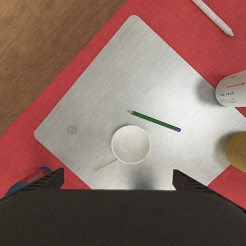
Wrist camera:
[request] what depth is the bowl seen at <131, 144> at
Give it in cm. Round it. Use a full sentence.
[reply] In camera coordinates, the bowl seen at <131, 144> has a depth of 31 centimeters.
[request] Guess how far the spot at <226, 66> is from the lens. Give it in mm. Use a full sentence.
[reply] Relative to the camera, the spot at <226, 66> sits at a depth of 287 millimeters.
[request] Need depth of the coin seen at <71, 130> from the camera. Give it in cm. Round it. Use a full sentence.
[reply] The z-distance from the camera to the coin seen at <71, 130> is 32 centimeters.
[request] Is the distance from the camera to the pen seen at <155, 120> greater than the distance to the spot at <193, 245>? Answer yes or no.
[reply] yes
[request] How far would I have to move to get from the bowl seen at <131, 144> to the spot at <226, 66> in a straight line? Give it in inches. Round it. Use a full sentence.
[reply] The segment joining the bowl seen at <131, 144> and the spot at <226, 66> has a length of 10 inches.
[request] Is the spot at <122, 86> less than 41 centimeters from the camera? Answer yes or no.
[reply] yes
